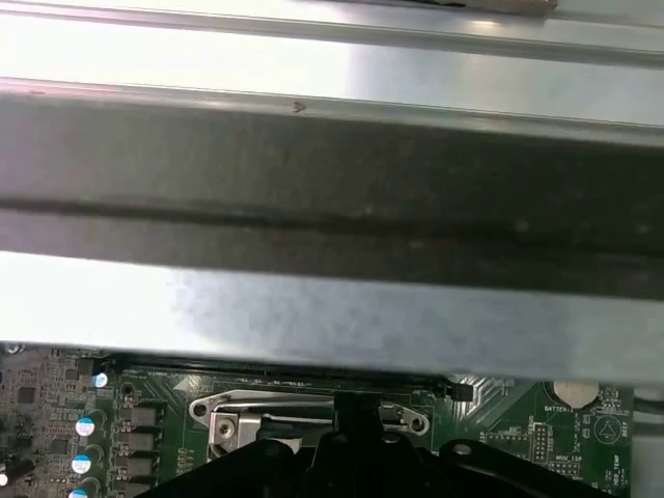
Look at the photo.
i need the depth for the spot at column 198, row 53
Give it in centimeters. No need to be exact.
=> That's 20 cm.
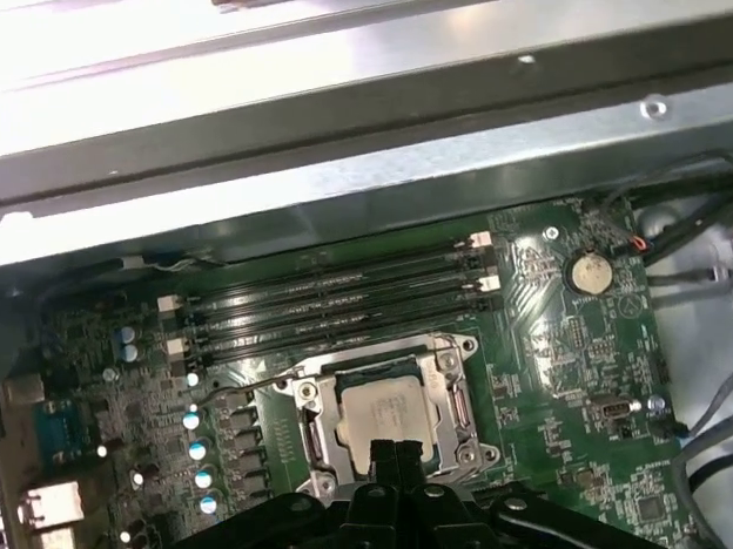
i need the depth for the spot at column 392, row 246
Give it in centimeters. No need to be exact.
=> That's 23 cm.
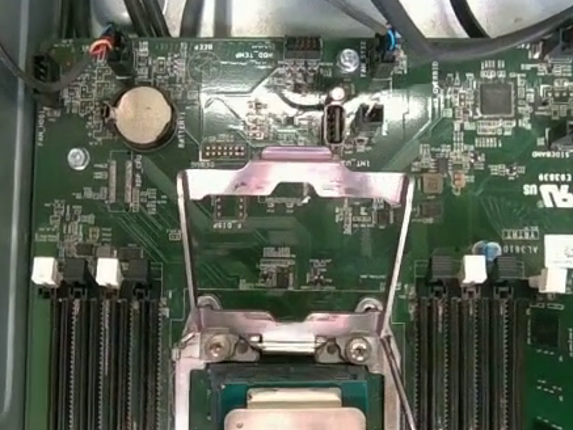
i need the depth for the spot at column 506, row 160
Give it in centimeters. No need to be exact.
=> That's 18 cm.
